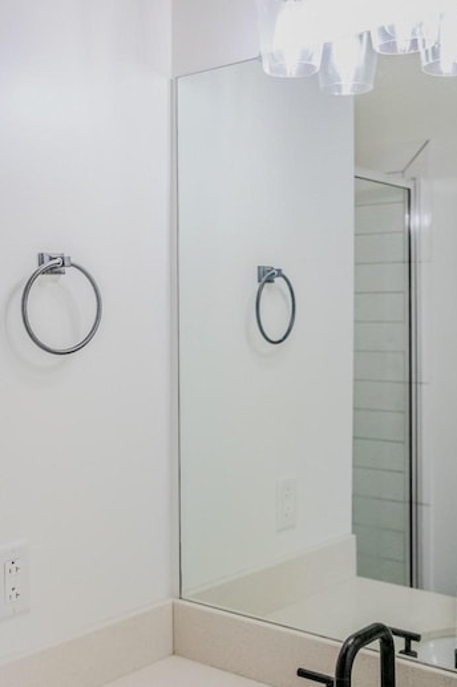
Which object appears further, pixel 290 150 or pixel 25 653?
pixel 290 150

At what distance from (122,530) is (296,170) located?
767 mm

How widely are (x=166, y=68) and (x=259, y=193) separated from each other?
1.02 feet

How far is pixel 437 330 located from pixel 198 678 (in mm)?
780

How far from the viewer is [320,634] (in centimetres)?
142

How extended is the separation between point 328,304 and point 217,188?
0.36m

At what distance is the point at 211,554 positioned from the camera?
5.36ft

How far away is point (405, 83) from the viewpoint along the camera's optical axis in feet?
4.59

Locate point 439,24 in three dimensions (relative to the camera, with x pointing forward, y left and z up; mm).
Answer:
(1345, -331, 498)

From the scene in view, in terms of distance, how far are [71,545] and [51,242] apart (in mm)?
534

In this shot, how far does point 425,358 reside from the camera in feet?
4.49

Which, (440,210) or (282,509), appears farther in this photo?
(282,509)

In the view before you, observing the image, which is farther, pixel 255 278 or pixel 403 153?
pixel 255 278

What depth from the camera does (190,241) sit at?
1688mm

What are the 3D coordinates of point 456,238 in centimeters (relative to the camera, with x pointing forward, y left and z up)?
(133, -36, 16)

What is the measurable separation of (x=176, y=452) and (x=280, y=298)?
379 mm

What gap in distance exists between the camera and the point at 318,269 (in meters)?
1.57

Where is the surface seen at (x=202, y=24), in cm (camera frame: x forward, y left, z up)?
(165, 5, 61)

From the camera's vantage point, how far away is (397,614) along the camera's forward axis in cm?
135

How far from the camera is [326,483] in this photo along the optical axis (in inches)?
59.9

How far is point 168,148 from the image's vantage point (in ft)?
5.55
